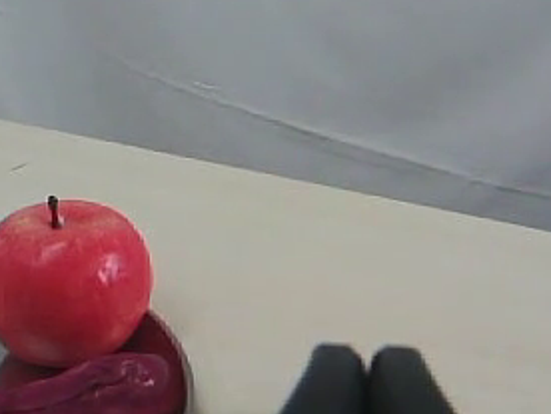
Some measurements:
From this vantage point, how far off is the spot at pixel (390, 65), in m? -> Close to 1.029 meters.
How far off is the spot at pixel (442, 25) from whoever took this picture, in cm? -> The depth is 99.7 centimeters.
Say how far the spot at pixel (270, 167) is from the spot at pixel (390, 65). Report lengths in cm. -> About 18.4 centimeters apart.
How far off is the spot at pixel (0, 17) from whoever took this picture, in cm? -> It's about 112.1 centimeters away.
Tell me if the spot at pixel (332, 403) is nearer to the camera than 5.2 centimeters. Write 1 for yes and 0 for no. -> 0
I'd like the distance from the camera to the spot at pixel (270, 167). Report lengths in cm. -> 111.1 centimeters, roughly.
